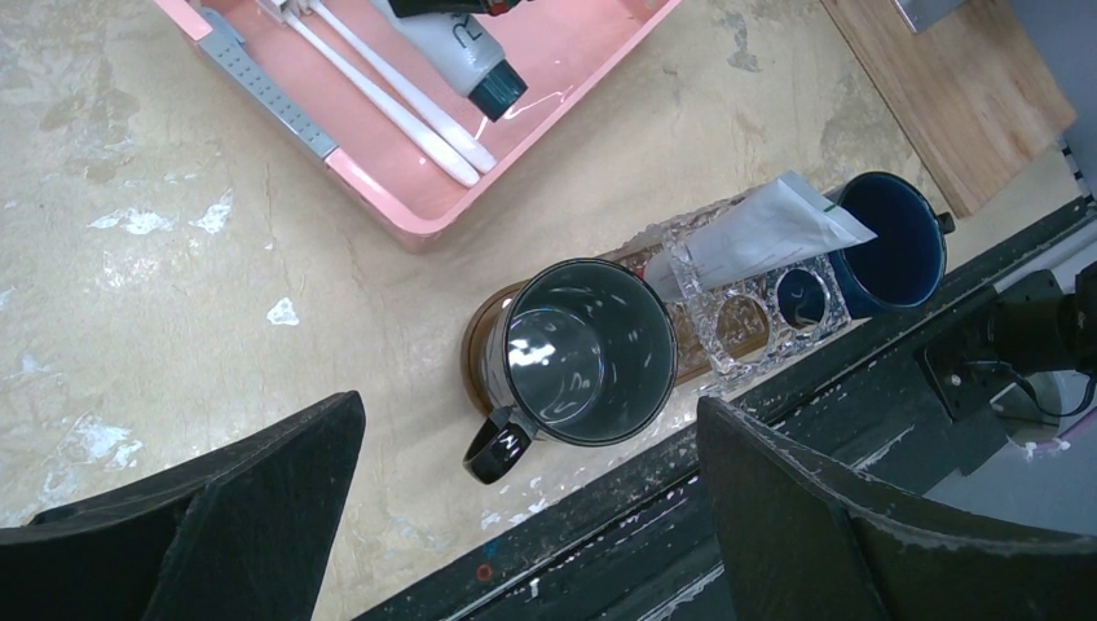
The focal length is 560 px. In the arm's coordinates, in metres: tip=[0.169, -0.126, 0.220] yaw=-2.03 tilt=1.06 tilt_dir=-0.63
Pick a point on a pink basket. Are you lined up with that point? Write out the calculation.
Pink basket: pixel (565, 38)
Where the gripper would land if lowered vertically: (442, 417)
Offset right in the image ~ 0.078 m
Offset up in the image ~ 0.284 m
Image right, in the arm's axes = (cos(yaw), sin(yaw)) = (cos(-2.03), sin(-2.03)) = (-0.443, -0.896)
Image up, in the arm's axes = (-sin(yaw), cos(yaw)) = (0.896, -0.443)
Move = offset right * image right + offset up * image up = 0.078 * (-0.443, -0.896) + 0.284 * (0.896, -0.443) = (0.220, -0.196) m
Target = tip + move = (0.169, -0.126) + (0.220, -0.196) = (0.389, -0.322) m
Distance to move = sqrt(0.220**2 + (-0.196)**2) = 0.295 m
Lined up (within 0.02 m)? 0.295 >= 0.02, so no
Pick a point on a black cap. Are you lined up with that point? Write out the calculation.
Black cap: pixel (501, 87)
Where the gripper would land if lowered vertically: (442, 417)
Offset right in the image ~ 0.009 m
Offset up in the image ~ 0.158 m
Image right, in the arm's axes = (cos(yaw), sin(yaw)) = (cos(-2.03), sin(-2.03)) = (-0.443, -0.896)
Image up, in the arm's axes = (-sin(yaw), cos(yaw)) = (0.896, -0.443)
Move = offset right * image right + offset up * image up = 0.009 * (-0.443, -0.896) + 0.158 * (0.896, -0.443) = (0.138, -0.078) m
Target = tip + move = (0.169, -0.126) + (0.138, -0.078) = (0.307, -0.204) m
Distance to move = sqrt(0.138**2 + (-0.078)**2) = 0.159 m
Lined up (within 0.02 m)? 0.159 >= 0.02, so no
